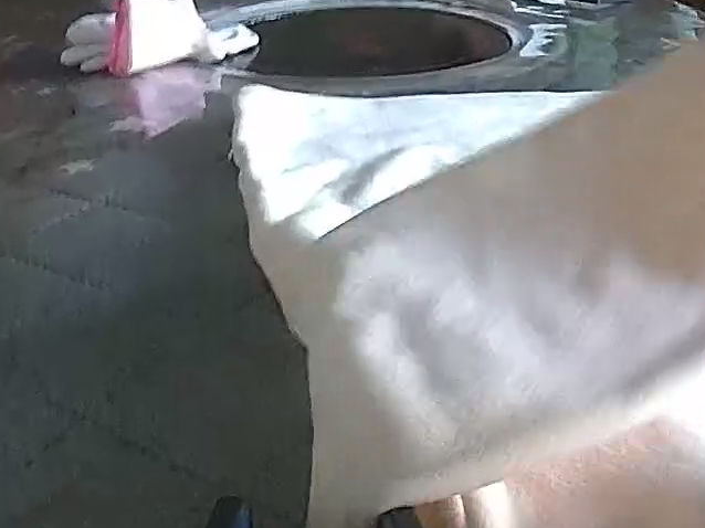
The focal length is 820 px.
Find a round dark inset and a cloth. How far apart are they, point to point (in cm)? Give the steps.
Round dark inset: pixel (337, 39), depth ≈ 58.6 cm
Cloth: pixel (686, 313), depth ≈ 17.3 cm
Gap in the image plane ≈ 21.7 cm
Depth gap = 58.6 - 17.3 = 41.3 cm
Distance = sqrt(gap in the image plane^2 + depth gap^2) = sqrt(21.7^2 + 41.3^2) = 46.7 cm
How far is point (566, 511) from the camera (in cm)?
17.0
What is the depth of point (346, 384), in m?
0.181
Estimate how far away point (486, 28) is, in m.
0.601
